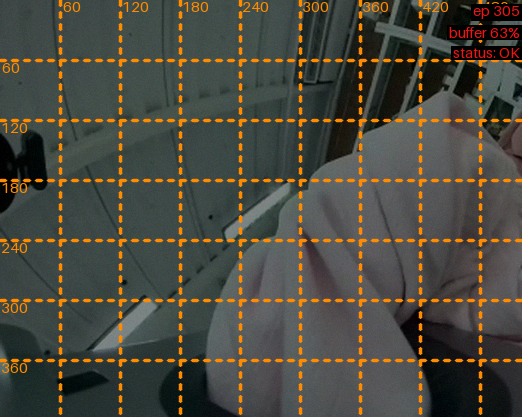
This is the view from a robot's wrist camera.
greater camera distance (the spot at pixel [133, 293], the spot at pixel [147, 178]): The spot at pixel [133, 293].
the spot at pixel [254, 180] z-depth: 359 cm.
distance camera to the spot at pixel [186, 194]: 268 cm.
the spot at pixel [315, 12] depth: 225 cm.
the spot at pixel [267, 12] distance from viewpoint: 211 cm.
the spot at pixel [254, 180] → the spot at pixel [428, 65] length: 313 cm.
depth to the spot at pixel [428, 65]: 222 cm.
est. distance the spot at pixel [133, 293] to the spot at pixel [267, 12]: 354 cm.
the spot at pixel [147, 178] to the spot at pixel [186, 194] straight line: 54 cm.
